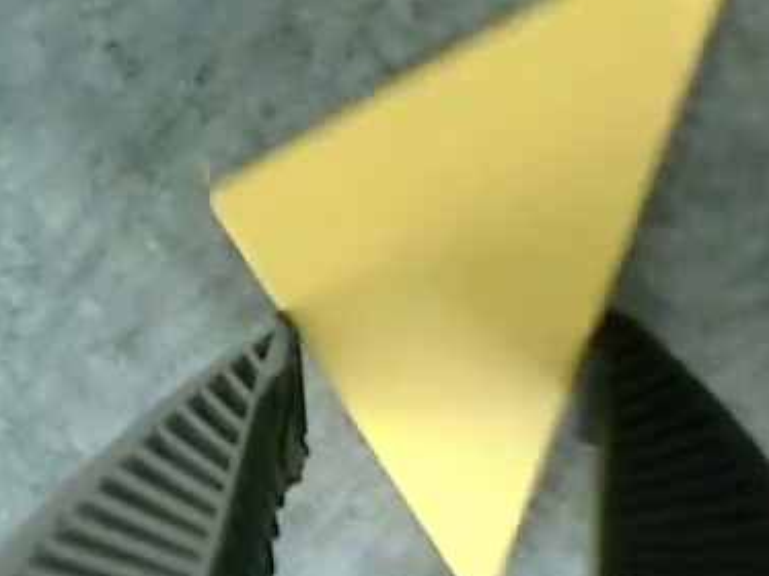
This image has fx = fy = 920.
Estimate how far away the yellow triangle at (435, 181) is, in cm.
12.9
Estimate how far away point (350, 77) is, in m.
0.130
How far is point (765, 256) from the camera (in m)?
0.131
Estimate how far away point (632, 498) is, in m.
0.095
